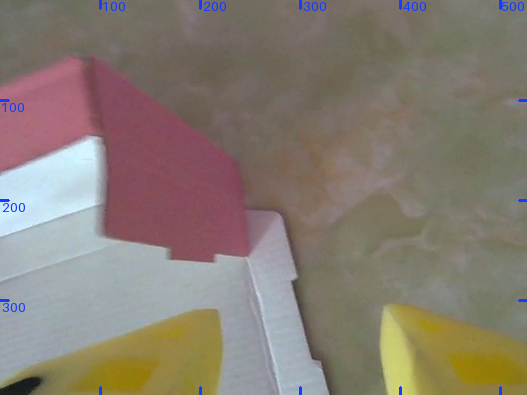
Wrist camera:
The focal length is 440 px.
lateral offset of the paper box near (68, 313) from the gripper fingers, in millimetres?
Left by 131 mm

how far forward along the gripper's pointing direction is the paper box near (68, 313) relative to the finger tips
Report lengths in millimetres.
About 118 mm

